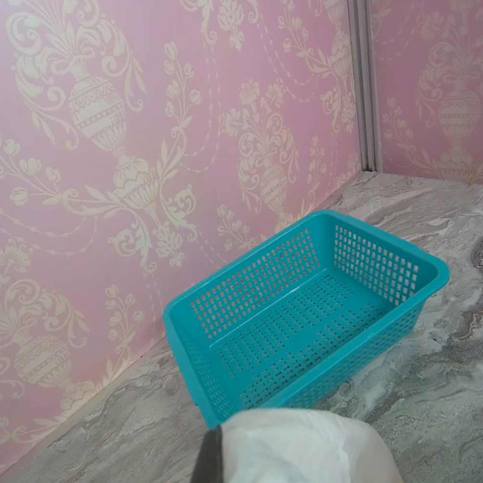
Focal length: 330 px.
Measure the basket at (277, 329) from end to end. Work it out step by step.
Physical size ≈ 37.2 cm
Edges: (187, 387), (413, 245)
Size in pixels = √((413 − 187)² + (387 − 245)²) = 267 px
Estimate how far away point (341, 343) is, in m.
0.516
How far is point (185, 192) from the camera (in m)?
0.631
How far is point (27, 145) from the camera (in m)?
0.465
